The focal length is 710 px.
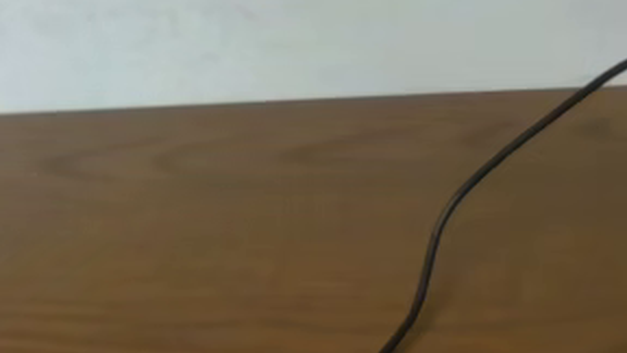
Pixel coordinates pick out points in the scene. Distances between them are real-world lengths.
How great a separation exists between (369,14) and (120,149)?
23.0cm

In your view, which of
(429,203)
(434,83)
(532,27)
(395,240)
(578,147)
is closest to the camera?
(395,240)

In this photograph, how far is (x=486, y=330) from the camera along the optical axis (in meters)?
0.345

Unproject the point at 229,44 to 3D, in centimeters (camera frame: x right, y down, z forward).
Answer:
(-7.0, -11.2, 62.3)

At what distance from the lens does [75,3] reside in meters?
0.629

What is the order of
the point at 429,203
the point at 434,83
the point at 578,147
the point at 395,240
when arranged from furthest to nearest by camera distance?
the point at 434,83 > the point at 578,147 > the point at 429,203 > the point at 395,240

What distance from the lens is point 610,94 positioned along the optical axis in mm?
564

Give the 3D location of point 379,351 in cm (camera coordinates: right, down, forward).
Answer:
(3.3, 8.6, 34.4)

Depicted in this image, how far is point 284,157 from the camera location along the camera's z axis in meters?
0.544

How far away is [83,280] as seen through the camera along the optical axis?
44.0 centimetres

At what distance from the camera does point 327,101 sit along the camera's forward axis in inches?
24.64

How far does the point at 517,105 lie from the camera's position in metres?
0.567

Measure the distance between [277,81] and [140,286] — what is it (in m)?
0.262

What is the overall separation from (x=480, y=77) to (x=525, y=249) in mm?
237

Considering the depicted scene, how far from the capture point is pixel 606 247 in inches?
15.20

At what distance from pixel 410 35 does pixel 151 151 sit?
230 mm

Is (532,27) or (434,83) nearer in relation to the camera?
(532,27)

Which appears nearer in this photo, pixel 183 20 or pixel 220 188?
pixel 220 188

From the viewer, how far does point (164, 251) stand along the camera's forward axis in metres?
0.455

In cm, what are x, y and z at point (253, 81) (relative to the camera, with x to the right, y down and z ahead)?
(-5.0, -8.3, 63.5)

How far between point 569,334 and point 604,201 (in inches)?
4.99

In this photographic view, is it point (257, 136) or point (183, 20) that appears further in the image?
point (183, 20)

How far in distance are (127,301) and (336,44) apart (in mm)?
292
